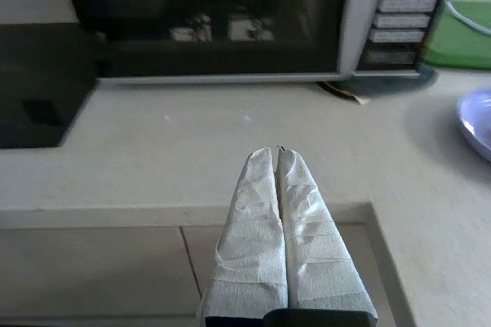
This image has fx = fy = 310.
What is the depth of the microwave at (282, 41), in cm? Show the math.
Real size: about 48.2 cm
Edges: (91, 41), (425, 41)
Size in the image = 425 - 91 = 334 px
Distance from the camera = focal length * real size / size in the image = 310 * 48.2 / 334 = 44.7 cm
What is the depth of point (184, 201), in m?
0.355
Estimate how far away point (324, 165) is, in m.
0.384
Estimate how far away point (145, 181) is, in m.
0.373
